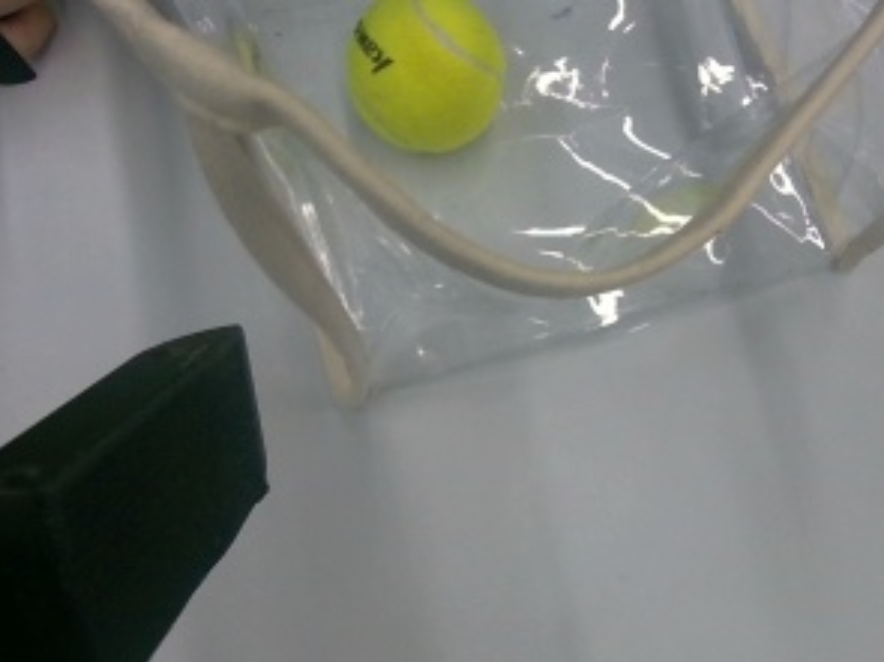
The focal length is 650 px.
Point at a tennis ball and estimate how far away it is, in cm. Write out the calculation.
Pixel: (424, 55)
Opposite edges: (349, 76), (501, 76)
Apparent span = 501 - 349 = 152 px
True span ≈ 6.2 cm
Depth = focal length · true span / apparent span = 650 · 6.2 / 152 = 26.5 cm
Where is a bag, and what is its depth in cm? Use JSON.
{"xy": [732, 139], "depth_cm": 32.0}
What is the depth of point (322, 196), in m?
0.31
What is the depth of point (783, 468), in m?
0.29
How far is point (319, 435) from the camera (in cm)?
28.8
